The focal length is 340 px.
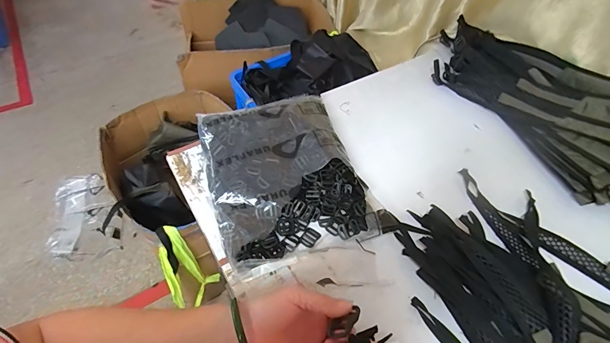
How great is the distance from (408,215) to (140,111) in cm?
90.0

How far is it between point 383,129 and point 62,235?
1.26 m

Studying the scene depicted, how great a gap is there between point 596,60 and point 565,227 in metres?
0.40

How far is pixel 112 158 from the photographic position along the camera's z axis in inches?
44.13

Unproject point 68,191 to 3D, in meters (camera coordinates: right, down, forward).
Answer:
(-0.940, 0.080, 1.351)

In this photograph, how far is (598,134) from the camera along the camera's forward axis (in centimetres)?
66.9

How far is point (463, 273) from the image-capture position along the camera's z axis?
511mm

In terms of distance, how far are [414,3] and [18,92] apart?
1.89m

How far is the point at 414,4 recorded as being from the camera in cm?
105.3

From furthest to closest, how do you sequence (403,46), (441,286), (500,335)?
(403,46)
(441,286)
(500,335)

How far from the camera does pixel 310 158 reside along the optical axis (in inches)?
24.19

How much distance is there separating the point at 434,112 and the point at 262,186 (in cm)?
43.4

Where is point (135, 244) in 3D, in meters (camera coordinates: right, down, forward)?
(-0.673, 0.291, 1.346)

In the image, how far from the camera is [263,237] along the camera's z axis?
0.54m

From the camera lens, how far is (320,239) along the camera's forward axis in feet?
1.84

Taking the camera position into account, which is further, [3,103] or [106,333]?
[3,103]

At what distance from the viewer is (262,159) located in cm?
60.7

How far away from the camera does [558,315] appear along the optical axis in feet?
1.37

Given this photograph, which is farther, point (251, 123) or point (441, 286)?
point (251, 123)

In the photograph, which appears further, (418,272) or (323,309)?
(418,272)

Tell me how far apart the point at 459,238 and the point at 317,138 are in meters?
0.29

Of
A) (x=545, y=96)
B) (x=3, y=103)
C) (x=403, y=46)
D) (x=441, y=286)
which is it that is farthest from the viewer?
(x=3, y=103)

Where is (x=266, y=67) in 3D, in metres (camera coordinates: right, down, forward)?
(-0.125, -0.340, 1.111)
